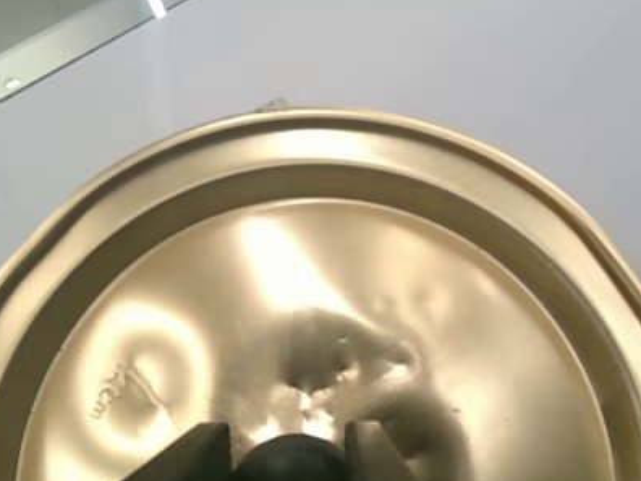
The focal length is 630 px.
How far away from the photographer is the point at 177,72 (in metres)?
0.357

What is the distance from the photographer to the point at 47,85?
36.1cm

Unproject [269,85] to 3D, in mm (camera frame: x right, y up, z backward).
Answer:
(-28, 85, -355)

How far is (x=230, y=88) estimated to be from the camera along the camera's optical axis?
0.355 meters

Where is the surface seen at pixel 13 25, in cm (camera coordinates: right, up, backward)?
(-39.7, 27.8, -85.8)

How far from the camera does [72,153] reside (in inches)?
13.81

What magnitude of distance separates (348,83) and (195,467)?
28.3 cm

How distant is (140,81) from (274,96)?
0.074 meters

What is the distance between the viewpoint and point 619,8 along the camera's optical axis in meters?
0.363

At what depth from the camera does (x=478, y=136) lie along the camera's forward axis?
35.2 cm

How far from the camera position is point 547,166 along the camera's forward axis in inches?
13.79

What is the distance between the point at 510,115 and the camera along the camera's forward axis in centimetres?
35.4

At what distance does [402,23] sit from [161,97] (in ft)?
0.460

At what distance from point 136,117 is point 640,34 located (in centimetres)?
28.9

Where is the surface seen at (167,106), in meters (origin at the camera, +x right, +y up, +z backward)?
(-0.083, 0.073, -0.354)

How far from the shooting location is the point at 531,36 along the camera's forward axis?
36.0cm
